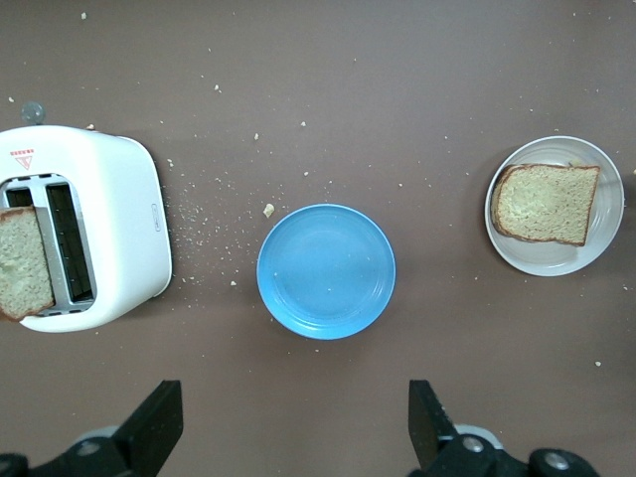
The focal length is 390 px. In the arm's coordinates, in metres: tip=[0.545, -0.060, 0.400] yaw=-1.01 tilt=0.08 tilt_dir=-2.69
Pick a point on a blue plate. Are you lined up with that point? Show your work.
Blue plate: at (325, 268)
Going straight down, the gripper lands at: (316, 238)
Gap right in the image ≈ 0.012 m
Gap up in the image ≈ -0.045 m
Image right, in the arm's axes = (cos(yaw), sin(yaw)) = (cos(-1.01), sin(-1.01)) = (0.532, -0.847)
Image up, in the arm's axes = (-sin(yaw), cos(yaw)) = (0.847, 0.532)
Move = gap right × image right + gap up × image up = 0.012 × (0.532, -0.847) + (-0.045) × (0.847, 0.532) = (-0.032, -0.034) m
New position = tip + move = (0.545, -0.060) + (-0.032, -0.034) = (0.513, -0.094) m
Length of the move = √((-0.032)² + (-0.034)²) = 0.047 m
Lined up (within 0.02 m)? 0.047 ≥ 0.02, so no
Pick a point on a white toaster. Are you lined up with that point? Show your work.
White toaster: at (89, 183)
Going straight down, the gripper lands at: (316, 238)
Gap right in the image ≈ -0.230 m
Gap up in the image ≈ 0.088 m
Image right, in the arm's axes = (cos(yaw), sin(yaw)) = (cos(-1.01), sin(-1.01)) = (0.532, -0.847)
Image up, in the arm's axes = (-sin(yaw), cos(yaw)) = (0.847, 0.532)
Move = gap right × image right + gap up × image up = -0.230 × (0.532, -0.847) + 0.088 × (0.847, 0.532) = (-0.048, 0.242) m
New position = tip + move = (0.545, -0.060) + (-0.048, 0.242) = (0.497, 0.182) m
Length of the move = √((-0.048)² + 0.242²) = 0.247 m
Lined up (within 0.02 m)? 0.247 ≥ 0.02, so no
